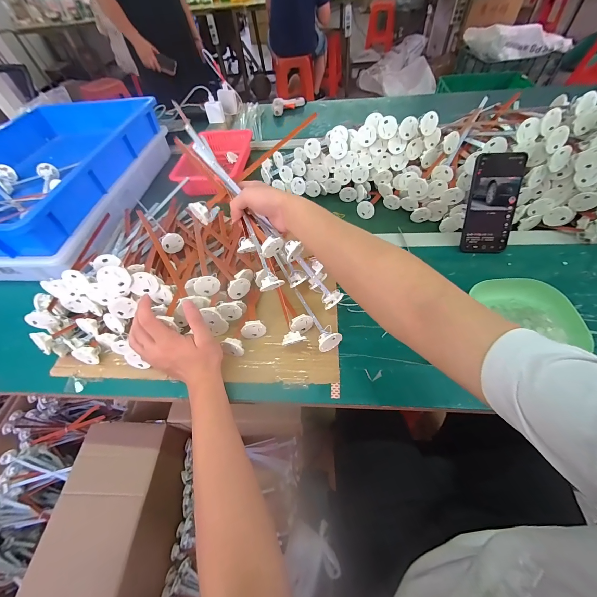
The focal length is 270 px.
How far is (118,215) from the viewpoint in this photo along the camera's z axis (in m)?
0.616

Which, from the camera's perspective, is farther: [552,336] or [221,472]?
[552,336]

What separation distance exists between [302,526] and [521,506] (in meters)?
0.346

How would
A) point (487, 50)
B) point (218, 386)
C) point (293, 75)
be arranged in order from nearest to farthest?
point (218, 386) → point (487, 50) → point (293, 75)

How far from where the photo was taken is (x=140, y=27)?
4.227 feet

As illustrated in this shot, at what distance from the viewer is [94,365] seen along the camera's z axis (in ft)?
1.407

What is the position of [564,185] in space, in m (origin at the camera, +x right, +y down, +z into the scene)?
(0.477, -0.203, 0.480)

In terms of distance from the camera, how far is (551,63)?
1703 mm

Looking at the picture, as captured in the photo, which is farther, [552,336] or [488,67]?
[488,67]

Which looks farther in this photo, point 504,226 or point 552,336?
point 504,226

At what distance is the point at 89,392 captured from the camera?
41.6 centimetres

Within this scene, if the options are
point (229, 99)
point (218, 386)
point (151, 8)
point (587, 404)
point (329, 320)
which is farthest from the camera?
point (151, 8)

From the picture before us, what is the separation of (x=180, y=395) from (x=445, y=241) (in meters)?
0.542

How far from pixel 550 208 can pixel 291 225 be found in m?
0.484

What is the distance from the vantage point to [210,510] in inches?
11.25

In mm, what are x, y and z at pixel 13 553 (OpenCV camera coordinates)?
(-761, 680, 715)

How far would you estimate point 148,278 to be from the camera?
38.3cm

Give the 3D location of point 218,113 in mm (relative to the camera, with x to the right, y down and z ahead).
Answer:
(-246, -568, 817)

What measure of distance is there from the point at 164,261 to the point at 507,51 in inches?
97.51

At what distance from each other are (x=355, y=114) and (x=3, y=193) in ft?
3.183

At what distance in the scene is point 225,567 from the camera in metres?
0.258

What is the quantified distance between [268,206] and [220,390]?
0.879 ft

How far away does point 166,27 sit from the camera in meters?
1.344
